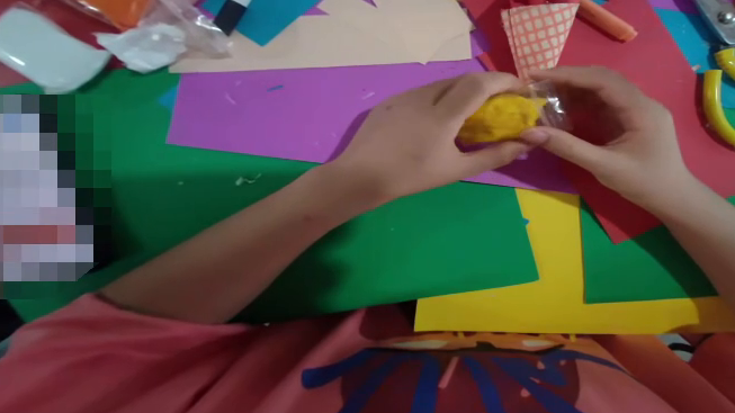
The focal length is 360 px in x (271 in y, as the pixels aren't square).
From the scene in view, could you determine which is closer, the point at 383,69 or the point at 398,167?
the point at 398,167

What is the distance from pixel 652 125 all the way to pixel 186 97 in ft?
1.00

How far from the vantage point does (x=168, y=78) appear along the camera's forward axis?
0.929ft

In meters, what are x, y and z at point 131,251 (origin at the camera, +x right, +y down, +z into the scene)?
(-0.161, 0.036, 0.333)

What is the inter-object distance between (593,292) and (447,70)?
0.809 feet

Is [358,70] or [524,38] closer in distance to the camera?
[524,38]

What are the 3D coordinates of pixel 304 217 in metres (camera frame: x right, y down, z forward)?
(-0.033, 0.006, 0.232)

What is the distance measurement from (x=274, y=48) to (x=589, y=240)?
0.962 feet

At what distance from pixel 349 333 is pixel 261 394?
73 mm

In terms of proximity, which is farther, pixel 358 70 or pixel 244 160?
pixel 244 160

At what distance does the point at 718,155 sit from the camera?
0.20 m

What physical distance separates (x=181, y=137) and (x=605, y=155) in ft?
0.94

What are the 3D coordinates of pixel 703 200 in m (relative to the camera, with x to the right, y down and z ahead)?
(0.191, 0.000, 0.166)

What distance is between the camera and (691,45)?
0.18 metres

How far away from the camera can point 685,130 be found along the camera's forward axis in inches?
7.90

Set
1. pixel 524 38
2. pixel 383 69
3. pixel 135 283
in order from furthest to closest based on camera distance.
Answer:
pixel 135 283
pixel 383 69
pixel 524 38

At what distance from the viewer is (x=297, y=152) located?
27.4cm

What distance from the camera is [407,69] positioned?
0.24 meters

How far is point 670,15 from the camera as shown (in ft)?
0.58

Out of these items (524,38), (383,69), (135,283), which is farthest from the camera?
(135,283)

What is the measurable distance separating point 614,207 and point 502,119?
136mm

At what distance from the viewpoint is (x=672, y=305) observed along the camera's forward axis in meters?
0.25

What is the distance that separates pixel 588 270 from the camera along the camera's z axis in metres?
0.25
